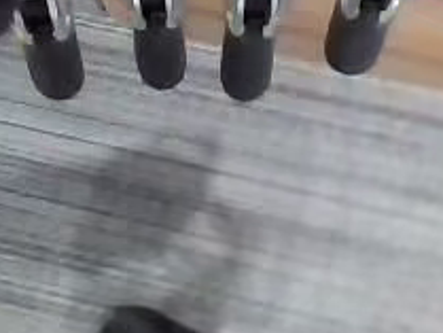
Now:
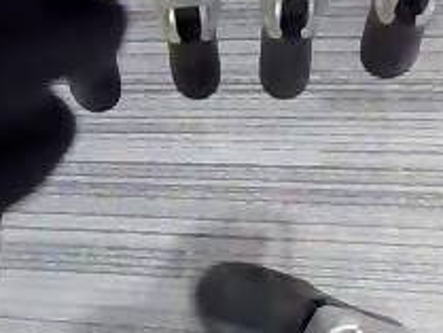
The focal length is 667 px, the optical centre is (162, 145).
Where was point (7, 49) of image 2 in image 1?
on the gripper
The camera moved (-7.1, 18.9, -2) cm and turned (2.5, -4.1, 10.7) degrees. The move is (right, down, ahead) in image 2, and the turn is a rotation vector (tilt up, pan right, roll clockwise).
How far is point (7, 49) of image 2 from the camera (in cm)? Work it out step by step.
In image 1: it moves with the camera, so can't triangulate
Depth by eye ≈ 6.3 cm
